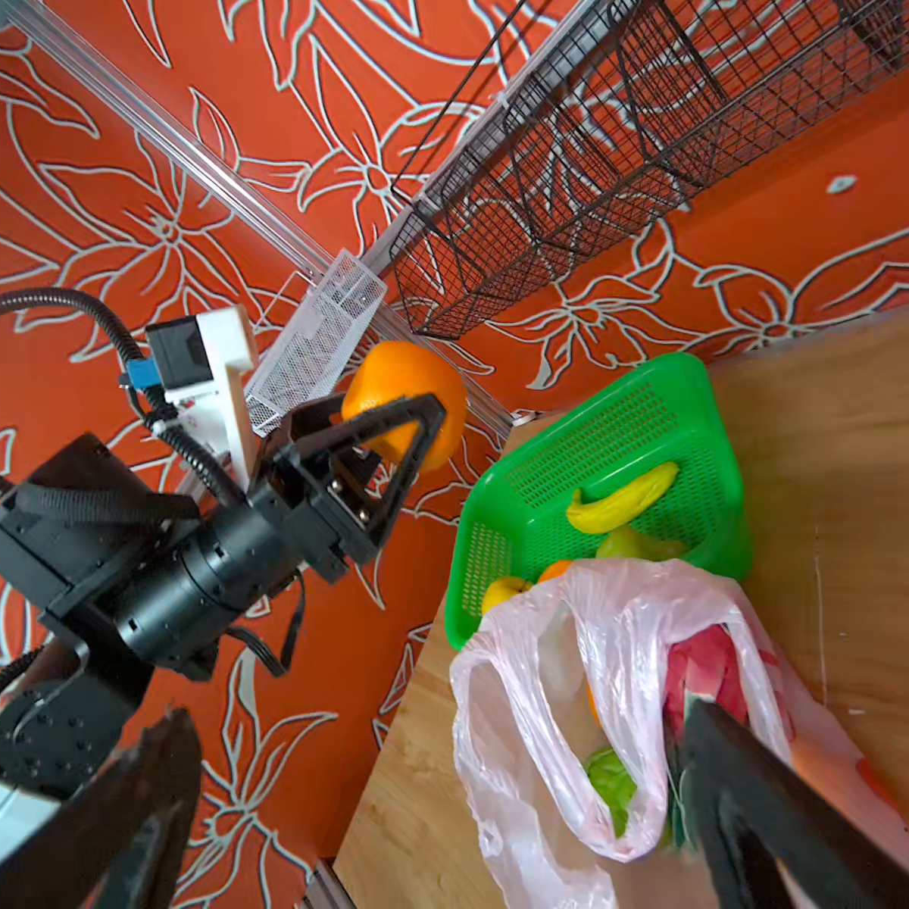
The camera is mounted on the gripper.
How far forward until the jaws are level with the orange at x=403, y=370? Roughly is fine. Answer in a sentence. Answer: The gripper's remaining advance to be level with the orange at x=403, y=370 is 8 inches.
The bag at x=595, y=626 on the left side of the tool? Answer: no
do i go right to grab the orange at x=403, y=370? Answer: no
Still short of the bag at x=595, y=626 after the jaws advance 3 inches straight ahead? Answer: yes
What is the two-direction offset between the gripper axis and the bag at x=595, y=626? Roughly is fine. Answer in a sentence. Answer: The alignment correction needed for the bag at x=595, y=626 in gripper coordinates is 3 inches right and 5 inches down.
